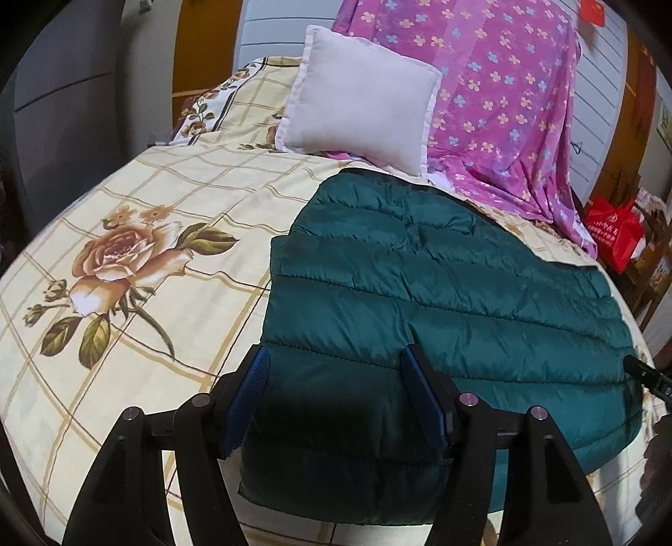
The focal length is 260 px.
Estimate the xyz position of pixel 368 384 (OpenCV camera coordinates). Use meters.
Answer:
(0.014, 0.046, 0.109)

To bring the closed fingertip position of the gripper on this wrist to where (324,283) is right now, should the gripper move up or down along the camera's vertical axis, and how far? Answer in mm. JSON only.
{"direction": "up", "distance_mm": 34}

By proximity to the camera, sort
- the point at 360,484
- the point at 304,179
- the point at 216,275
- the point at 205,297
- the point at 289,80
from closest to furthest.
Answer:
1. the point at 360,484
2. the point at 205,297
3. the point at 216,275
4. the point at 304,179
5. the point at 289,80

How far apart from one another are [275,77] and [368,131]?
0.37m

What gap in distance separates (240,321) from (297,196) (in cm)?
23.4

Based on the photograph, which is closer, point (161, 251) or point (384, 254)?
point (384, 254)

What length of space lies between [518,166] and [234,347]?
101.5 centimetres

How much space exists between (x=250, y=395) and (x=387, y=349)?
6.6 centimetres

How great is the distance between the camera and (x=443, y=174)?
71.9 centimetres

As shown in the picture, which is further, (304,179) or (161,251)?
(304,179)

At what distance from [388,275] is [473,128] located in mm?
848

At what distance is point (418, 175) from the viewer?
2.113ft

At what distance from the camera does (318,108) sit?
1.710 ft

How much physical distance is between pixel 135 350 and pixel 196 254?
0.13 m

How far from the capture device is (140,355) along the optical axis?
15.9 centimetres

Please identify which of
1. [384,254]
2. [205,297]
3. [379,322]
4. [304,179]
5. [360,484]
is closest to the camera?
[360,484]

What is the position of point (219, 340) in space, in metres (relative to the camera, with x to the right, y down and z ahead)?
(-0.093, 0.047, 0.187)

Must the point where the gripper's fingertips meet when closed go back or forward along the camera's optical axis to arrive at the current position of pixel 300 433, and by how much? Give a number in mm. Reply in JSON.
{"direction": "back", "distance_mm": 35}

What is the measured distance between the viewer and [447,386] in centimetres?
8.3

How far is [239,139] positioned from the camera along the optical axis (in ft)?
1.92

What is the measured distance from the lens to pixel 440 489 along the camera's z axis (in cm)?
8.1

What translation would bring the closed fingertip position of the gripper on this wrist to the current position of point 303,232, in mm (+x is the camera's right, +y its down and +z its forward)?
(-23, -69, 48)

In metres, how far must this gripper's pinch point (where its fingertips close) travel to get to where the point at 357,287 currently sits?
0.04

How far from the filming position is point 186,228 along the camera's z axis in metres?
0.28

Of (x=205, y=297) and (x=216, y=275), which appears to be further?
(x=216, y=275)

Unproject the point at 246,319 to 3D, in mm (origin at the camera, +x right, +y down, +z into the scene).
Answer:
(-75, 31, 207)

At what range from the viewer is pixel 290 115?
21.05 inches
